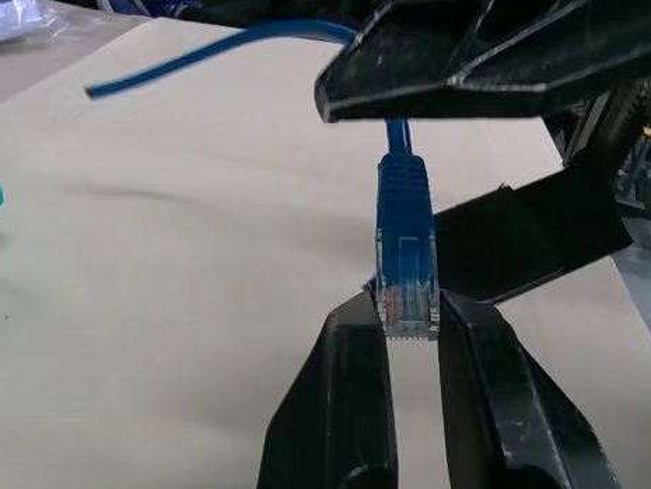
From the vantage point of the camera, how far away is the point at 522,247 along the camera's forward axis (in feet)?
0.429

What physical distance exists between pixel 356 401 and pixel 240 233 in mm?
201

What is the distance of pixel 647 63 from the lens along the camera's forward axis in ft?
0.234

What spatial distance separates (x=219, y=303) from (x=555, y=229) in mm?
134

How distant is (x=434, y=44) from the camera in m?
0.073

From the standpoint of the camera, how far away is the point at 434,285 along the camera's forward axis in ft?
0.313

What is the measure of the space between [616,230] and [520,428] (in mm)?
86

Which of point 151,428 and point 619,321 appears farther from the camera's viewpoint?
point 619,321

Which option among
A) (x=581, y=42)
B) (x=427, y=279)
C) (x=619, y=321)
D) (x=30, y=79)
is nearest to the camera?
(x=581, y=42)

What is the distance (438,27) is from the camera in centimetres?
7.5

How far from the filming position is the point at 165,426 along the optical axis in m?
0.173

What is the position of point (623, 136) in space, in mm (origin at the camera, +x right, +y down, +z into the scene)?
(71, -26, 128)

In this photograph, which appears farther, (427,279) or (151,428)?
(151,428)

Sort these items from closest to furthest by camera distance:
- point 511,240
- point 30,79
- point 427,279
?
point 427,279 < point 511,240 < point 30,79

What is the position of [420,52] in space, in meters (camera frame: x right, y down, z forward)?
(0.012, -0.025, 0.073)

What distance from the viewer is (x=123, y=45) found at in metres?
0.512

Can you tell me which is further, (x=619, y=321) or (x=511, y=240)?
(x=619, y=321)

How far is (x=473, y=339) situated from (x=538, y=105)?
1.27 inches

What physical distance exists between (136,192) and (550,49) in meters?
0.245

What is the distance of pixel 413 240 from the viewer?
101 millimetres

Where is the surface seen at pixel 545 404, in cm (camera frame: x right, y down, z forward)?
(2.7, 1.9, 6.4)

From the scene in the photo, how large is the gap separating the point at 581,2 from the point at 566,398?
49 mm

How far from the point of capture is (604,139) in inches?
5.22
